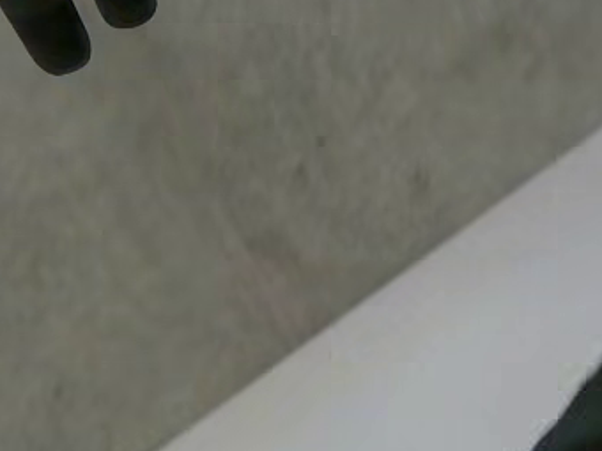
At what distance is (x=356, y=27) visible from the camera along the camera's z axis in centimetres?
73.9

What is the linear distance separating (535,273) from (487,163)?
0.264 m

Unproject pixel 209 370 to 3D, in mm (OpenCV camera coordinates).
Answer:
(-88, 142, 682)

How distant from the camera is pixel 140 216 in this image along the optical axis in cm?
66.1

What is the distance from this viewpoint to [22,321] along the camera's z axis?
0.625 metres

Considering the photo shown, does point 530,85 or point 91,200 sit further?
point 530,85

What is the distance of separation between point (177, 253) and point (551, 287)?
0.345m

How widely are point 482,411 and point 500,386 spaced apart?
2.4cm

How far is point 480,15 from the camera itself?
793mm

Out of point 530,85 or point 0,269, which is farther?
point 530,85

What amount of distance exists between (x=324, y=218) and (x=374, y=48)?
7.57 inches

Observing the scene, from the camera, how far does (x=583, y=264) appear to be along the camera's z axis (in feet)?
1.721

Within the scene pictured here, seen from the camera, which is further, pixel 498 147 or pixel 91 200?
pixel 498 147

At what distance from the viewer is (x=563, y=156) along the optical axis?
0.826 metres

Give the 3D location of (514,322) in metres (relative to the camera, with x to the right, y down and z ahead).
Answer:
(0.157, 0.071, 0.502)

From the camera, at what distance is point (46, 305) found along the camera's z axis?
632 mm

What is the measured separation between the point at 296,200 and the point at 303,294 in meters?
0.097

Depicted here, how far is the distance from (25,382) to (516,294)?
43.1cm

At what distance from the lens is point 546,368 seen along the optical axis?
42.3 cm

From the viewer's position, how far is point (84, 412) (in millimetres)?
643

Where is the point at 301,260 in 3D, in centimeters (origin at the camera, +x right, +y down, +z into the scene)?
(0.2, 3.6, 71.6)
